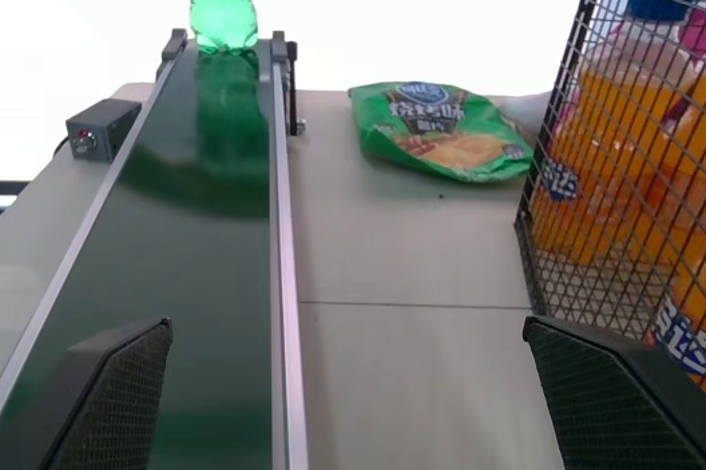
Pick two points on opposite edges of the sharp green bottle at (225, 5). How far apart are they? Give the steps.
Real span ≈ 5.6 cm
Edges: (191, 8), (251, 3)
Span in the image = √((251 − 191)² + (8 − 3)²) = 60 px
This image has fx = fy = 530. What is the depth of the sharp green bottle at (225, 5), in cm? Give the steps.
Distance from the camera = focal length × real span ÷ span in the image = 530 × 5.6 ÷ 60 = 49.5 cm
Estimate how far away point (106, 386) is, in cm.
7.3
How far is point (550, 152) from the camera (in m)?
0.323
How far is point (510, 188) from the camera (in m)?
0.426
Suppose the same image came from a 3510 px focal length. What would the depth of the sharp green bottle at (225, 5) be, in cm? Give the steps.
Distance from the camera = focal length × real span ÷ span in the image = 3510 × 5.6 ÷ 60 = 327.6 cm
